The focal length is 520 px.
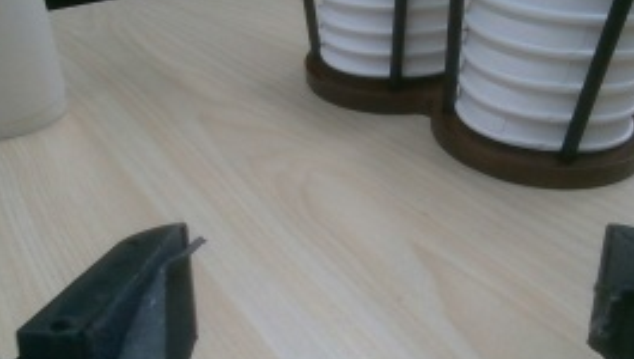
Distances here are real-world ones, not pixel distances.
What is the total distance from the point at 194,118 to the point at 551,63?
179mm

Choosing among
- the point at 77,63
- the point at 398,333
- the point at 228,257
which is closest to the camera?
the point at 398,333

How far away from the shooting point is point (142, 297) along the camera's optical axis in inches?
3.03

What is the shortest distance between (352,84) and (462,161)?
3.15 inches

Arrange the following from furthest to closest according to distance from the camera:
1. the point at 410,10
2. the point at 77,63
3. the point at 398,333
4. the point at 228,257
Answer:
the point at 77,63
the point at 410,10
the point at 228,257
the point at 398,333

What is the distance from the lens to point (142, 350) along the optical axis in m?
0.072

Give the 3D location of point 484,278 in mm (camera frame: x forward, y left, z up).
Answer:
(177, -59, -35)

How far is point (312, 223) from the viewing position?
20.7 centimetres

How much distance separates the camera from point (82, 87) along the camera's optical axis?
324mm

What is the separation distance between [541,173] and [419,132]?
0.222 ft

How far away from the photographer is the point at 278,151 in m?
0.254

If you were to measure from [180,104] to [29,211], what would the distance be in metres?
0.106

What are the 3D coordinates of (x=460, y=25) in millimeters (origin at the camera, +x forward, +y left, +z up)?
(235, -65, 69)

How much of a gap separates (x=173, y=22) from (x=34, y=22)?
0.552 ft

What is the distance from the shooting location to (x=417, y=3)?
26.0 cm

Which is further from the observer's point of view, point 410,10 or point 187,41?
point 187,41

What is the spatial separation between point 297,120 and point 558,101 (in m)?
0.130

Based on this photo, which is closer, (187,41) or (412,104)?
(412,104)

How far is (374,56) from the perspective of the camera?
0.275 m

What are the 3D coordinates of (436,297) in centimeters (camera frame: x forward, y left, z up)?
(17.1, -4.0, -4.0)

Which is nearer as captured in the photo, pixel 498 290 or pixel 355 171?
pixel 498 290

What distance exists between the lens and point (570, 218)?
0.202 m

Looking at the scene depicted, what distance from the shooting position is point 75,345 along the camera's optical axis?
0.203ft
